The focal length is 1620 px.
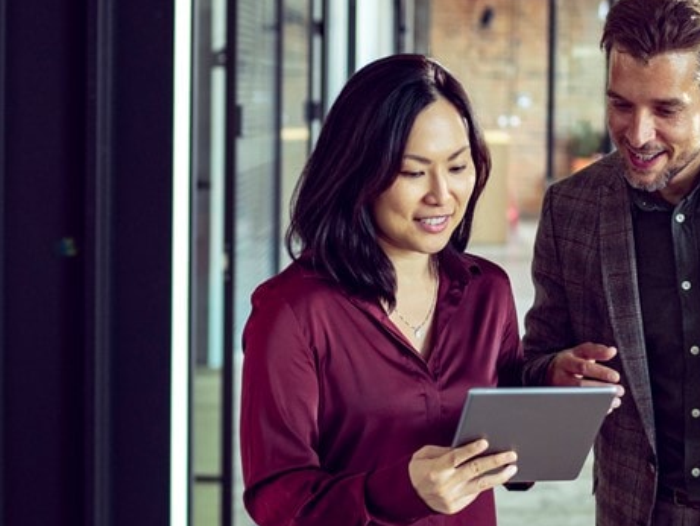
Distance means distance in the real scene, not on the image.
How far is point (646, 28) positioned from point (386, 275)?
520mm

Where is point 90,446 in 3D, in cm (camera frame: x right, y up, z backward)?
(-52, -37, -326)

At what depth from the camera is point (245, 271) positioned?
549cm

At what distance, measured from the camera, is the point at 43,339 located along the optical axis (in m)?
3.24

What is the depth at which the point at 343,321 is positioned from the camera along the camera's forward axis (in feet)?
6.26

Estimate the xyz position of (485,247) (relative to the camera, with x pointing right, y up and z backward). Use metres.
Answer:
(1.09, 0.13, -13.12)

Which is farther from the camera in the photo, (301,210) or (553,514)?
(553,514)

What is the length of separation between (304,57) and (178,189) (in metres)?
3.57

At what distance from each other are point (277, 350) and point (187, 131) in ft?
5.74

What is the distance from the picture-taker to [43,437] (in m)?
3.25

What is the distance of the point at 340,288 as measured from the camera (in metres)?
1.91

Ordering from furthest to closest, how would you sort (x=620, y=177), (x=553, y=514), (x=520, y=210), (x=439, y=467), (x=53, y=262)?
(x=520, y=210) > (x=553, y=514) > (x=53, y=262) > (x=620, y=177) > (x=439, y=467)

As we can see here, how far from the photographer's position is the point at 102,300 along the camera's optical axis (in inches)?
129

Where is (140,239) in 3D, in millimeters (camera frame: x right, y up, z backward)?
(-430, 48, -3356)

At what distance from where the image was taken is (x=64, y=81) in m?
3.21

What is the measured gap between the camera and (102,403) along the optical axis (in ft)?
10.9

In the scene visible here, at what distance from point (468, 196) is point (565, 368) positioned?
1.04 ft

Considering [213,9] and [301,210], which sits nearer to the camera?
[301,210]

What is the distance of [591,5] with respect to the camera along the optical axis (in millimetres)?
9112

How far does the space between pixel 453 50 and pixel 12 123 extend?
7.80m

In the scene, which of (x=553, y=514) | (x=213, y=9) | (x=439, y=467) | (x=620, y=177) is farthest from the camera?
(x=553, y=514)

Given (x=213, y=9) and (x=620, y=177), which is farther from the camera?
(x=213, y=9)

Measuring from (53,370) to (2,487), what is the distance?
0.25 m
